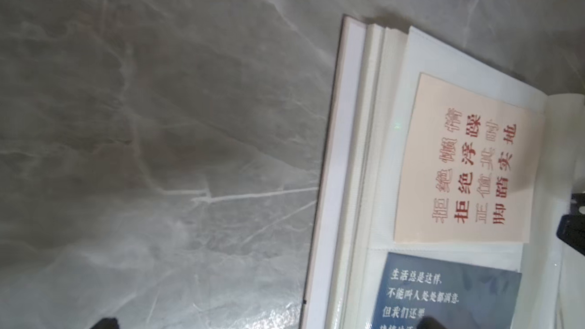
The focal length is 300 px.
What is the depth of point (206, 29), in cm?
13.7
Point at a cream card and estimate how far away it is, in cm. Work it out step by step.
Position in the image: (474, 137)
Edges: (460, 241), (479, 95)
Size in the image = sqrt((479 - 460)^2 + (241 - 95)^2) = 147 px
Actual size ≈ 9.6 cm
Distance = focal length * actual size / size in the image = 300 * 9.6 / 147 = 19.6 cm
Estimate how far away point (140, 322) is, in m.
0.133
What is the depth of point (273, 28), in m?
0.149
